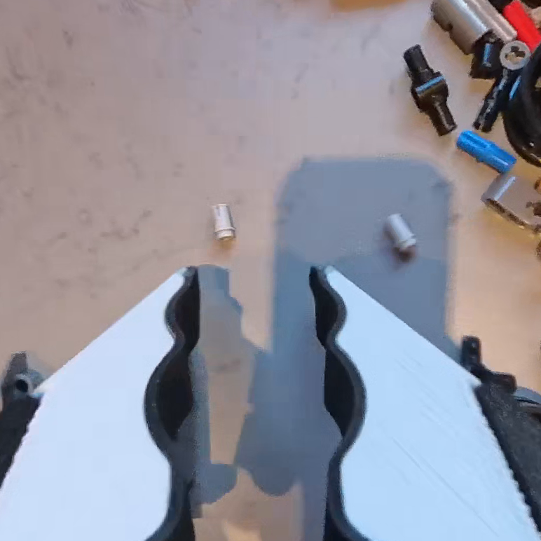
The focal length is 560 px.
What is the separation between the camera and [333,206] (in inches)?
6.42

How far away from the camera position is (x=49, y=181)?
0.180 metres

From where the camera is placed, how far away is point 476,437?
0.275ft

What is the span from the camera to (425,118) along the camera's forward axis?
0.528ft

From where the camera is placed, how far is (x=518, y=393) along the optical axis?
5.82 inches

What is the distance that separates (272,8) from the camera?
0.172 m

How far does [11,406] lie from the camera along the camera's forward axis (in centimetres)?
8.8

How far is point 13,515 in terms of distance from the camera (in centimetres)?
6.9
